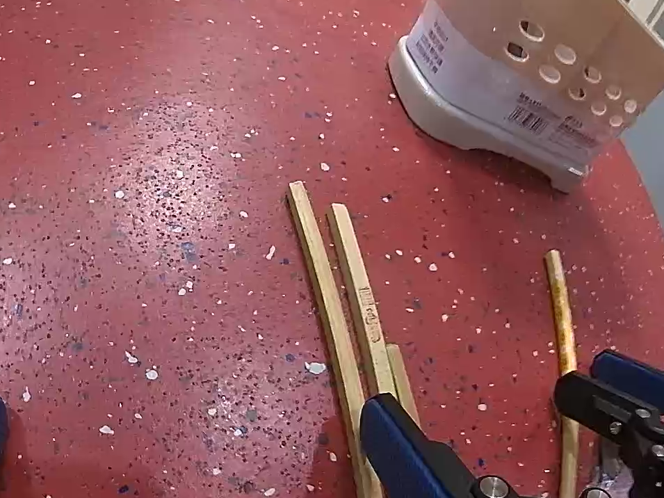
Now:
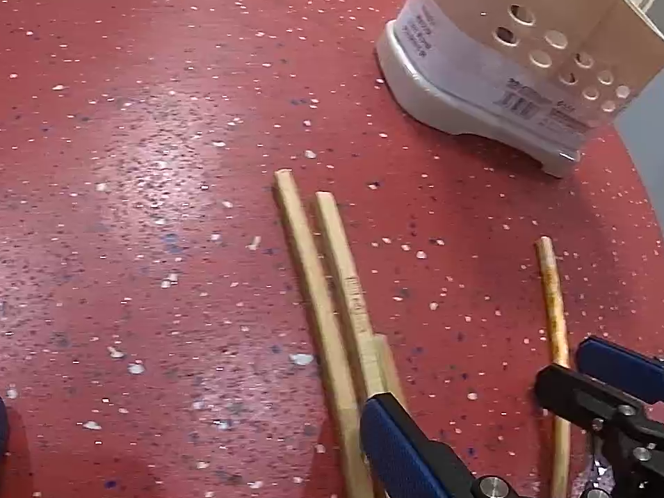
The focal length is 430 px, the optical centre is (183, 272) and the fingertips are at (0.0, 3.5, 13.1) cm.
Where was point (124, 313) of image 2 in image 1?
[141, 319]
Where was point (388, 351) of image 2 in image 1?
[400, 361]
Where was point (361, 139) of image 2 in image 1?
[375, 153]
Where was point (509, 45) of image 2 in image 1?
[519, 60]
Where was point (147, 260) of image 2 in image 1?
[164, 267]
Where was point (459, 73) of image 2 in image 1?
[470, 88]
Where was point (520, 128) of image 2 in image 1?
[529, 143]
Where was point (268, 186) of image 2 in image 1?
[282, 197]
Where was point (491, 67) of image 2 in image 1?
[501, 82]
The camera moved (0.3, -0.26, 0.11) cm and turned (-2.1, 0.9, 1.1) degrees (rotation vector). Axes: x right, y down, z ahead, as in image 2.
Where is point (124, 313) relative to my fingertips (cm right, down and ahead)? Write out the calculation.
In image 1: (141, 319)
Lens distortion: small
With the camera's turn undone = (141, 319) rotated by (2.1, -0.9, -1.1) degrees = (135, 304)
Parallax in x = 135 - 124 = 11 px
Pixels from centre = 135 - 183 = -48 px
Depth = (focal length × move right - pixels from centre × move ahead) / parallax = (430 × 0.3 - (-48) × 0.11) / 11 = (129 - (-5.28)) / 11 = 134.28 / 11 = 12.2 cm
Right of the camera = (x - centre x) × depth / focal length = (124 - 183) × 12.2 / 430 = -1.7 cm
Down from the camera = (y - centre y) × depth / focal length = (313 - 272) × 12.2 / 430 = 1.2 cm
Offset = (right, down, depth) - fingertips = (-1.7, 1.2, 12.2) - (0.0, 3.5, 13.1) = (-1.7, -2.3, -0.9) cm
Is that point where the fingertips would close? no
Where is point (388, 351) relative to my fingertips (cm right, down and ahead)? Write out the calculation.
In image 1: (400, 361)
Lens distortion: too large to triangulate
Depth by eye ≈ 12.8 cm
Right of the camera ≈ 6.7 cm
Down from the camera ≈ 2.6 cm
Offset = (right, down, depth) - fingertips = (6.7, 2.6, 12.8) - (0.0, 3.5, 13.1) = (6.7, -0.9, -0.3) cm
Is that point where the fingertips would close? no
